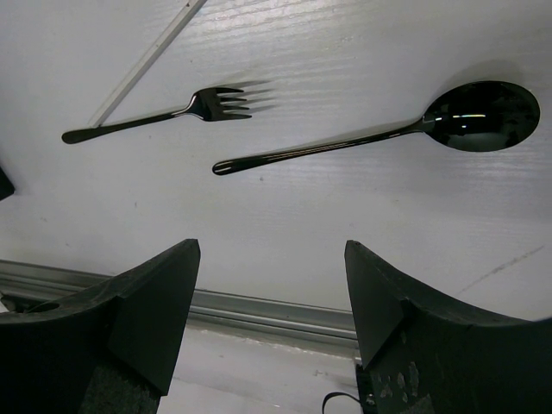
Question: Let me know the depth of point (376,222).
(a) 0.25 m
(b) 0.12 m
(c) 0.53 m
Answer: (a) 0.25 m

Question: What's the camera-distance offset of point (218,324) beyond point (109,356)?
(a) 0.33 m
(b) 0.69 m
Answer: (a) 0.33 m

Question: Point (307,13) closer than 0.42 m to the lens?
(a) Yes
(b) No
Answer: (a) Yes

